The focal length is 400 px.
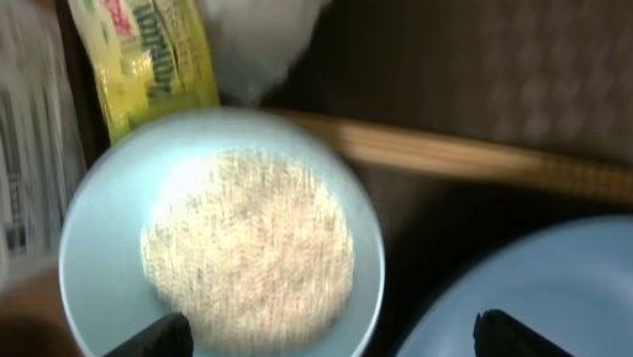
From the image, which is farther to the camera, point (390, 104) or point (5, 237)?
point (390, 104)

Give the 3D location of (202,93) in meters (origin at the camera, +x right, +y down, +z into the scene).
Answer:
(-0.046, -0.035, 0.168)

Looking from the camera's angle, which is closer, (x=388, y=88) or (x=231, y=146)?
(x=231, y=146)

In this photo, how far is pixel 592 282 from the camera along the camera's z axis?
191mm

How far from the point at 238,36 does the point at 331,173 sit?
7.6 centimetres

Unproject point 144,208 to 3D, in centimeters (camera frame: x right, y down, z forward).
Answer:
(-7.4, 1.3, 17.6)

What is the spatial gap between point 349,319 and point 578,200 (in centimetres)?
13.2

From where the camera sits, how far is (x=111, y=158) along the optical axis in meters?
0.146

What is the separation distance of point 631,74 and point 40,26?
282 mm

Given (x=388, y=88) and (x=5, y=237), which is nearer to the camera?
(x=5, y=237)

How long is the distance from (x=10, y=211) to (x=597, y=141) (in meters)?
0.266

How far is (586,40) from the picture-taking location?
0.193 meters

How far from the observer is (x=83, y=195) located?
0.481 feet

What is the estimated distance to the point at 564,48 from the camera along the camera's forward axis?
19.3 centimetres

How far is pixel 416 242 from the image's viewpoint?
0.646ft

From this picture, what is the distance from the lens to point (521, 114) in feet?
0.638

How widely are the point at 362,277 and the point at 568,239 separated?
0.084 m

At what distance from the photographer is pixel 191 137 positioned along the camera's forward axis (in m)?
0.154

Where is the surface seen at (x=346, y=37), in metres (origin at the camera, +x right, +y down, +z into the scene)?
(0.014, -0.066, 0.191)

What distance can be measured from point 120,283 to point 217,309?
0.147 ft

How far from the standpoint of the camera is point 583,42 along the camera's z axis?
7.61 inches
